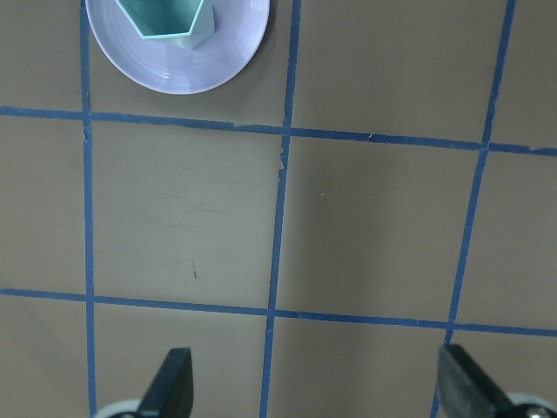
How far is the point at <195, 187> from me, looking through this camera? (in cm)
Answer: It's about 50.5 cm away.
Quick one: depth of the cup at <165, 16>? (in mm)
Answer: The cup at <165, 16> sits about 459 mm away.
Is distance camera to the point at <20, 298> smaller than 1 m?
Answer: yes
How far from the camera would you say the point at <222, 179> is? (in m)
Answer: Roughly 0.503 m.
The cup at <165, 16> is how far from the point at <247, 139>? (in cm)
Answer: Just about 16.5 cm.
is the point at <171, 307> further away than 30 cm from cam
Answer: yes
